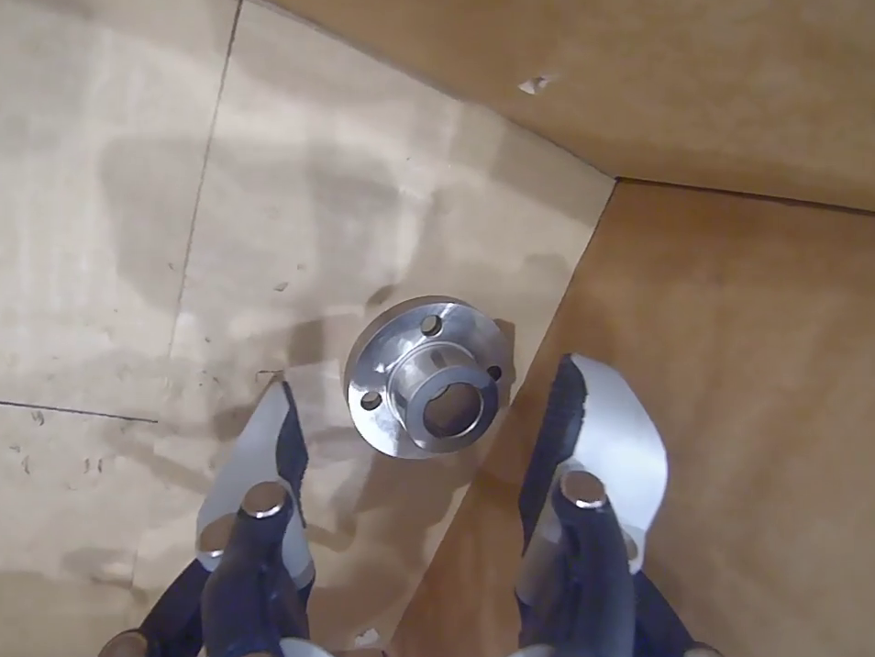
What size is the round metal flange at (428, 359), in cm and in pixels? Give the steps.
True span ≈ 4.8 cm
Edges: (428, 296), (428, 457)
Apparent span = 457 - 296 = 161 px
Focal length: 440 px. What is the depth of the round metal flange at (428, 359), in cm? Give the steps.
Distance from the camera = focal length × true span / apparent span = 440 × 4.8 / 161 = 13.1 cm
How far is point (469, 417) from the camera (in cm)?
13.5
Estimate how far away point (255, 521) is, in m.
0.08
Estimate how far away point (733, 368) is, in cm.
9.9
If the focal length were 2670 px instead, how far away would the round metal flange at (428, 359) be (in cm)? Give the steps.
Distance from the camera = focal length × true span / apparent span = 2670 × 4.8 / 161 = 79.6 cm
